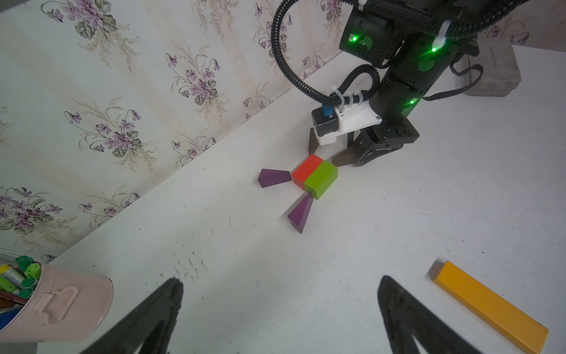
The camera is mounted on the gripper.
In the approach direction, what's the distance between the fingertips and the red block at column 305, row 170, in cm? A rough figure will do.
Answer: 27 centimeters along the approach axis.
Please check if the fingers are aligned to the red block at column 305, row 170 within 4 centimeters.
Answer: No.
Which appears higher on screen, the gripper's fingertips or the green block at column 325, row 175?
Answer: The green block at column 325, row 175 is higher in the image.
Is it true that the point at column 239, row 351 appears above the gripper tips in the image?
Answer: No.
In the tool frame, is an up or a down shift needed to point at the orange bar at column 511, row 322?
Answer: Go down.
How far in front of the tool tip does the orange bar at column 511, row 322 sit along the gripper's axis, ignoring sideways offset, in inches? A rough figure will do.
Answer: About 2 inches along the axis.
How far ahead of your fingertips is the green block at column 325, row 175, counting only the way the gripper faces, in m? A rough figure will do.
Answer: Around 0.25 meters to go.
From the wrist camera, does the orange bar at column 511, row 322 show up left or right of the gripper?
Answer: That's right.
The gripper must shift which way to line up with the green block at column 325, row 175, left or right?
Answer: I'd say right.
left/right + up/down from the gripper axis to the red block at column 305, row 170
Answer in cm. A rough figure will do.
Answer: Shift 5 centimeters right and 7 centimeters down.
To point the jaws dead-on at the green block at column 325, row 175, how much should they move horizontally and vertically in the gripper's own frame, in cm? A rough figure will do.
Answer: It's 8 centimeters right and 7 centimeters down.
